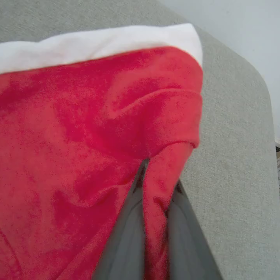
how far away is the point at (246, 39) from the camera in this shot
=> approx. 44.3 centimeters
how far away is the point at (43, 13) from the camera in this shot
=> approx. 21.5 centimeters
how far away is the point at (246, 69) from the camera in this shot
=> approx. 34.1 centimeters
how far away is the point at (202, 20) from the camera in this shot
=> approx. 43.8 centimeters
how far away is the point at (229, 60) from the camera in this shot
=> approx. 32.6 centimeters
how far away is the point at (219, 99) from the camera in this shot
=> approx. 27.5 centimeters
